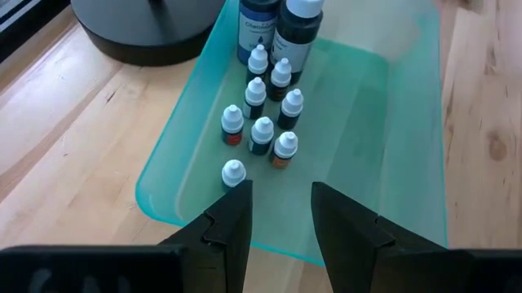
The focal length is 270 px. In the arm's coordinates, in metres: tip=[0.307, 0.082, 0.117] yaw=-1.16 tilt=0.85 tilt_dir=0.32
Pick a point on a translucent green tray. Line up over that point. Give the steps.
Translucent green tray: pixel (383, 146)
Going straight down, the gripper lands at: (261, 241)
Offset right in the image ~ 0.118 m
Offset up in the image ~ 0.089 m
Image right, in the arm's axes = (cos(yaw), sin(yaw)) = (cos(-1.16), sin(-1.16)) = (0.399, -0.917)
Image up, in the arm's axes = (-sin(yaw), cos(yaw)) = (0.917, 0.399)
Move = offset right * image right + offset up * image up = 0.118 * (0.399, -0.917) + 0.089 * (0.917, 0.399) = (0.129, -0.073) m
Target = tip + move = (0.307, 0.082) + (0.129, -0.073) = (0.436, 0.009) m
Length of the move = sqrt(0.129**2 + (-0.073)**2) = 0.148 m
Lined up already (within 0.02 m)? 0.148 >= 0.02, so no
